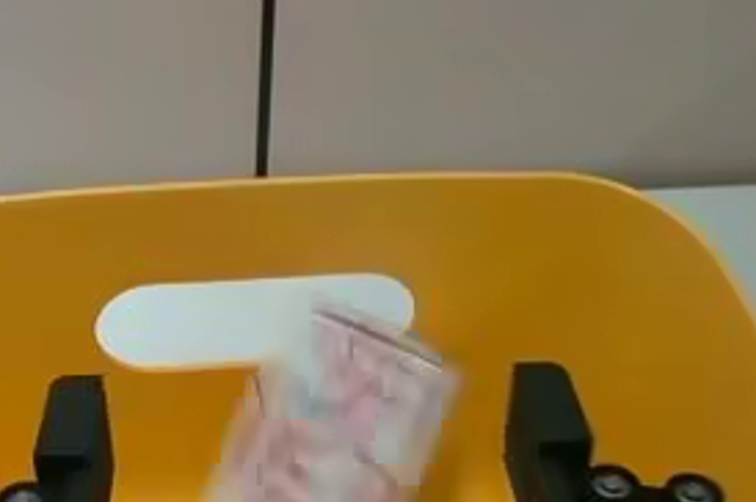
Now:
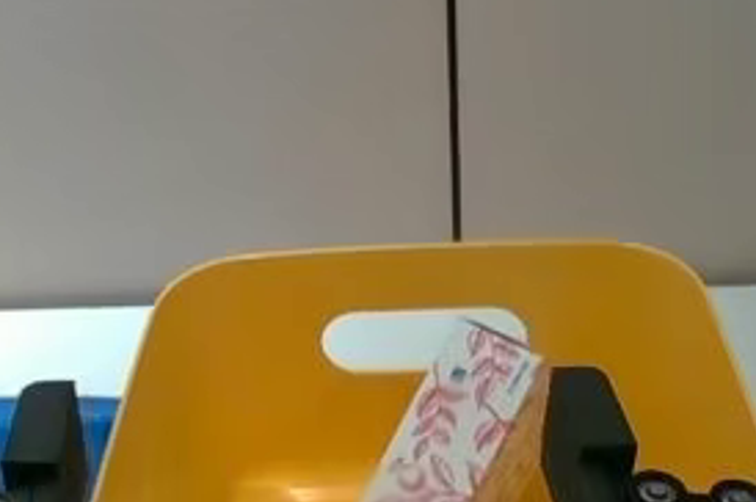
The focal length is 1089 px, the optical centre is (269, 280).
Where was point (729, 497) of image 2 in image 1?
on the gripper
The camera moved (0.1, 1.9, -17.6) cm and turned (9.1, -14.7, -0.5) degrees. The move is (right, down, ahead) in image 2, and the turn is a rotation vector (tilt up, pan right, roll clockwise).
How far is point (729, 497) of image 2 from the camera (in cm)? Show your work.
Same point in image 1: it moves with the camera, so can't triangulate
Estimated depth ≈ 15.4 cm
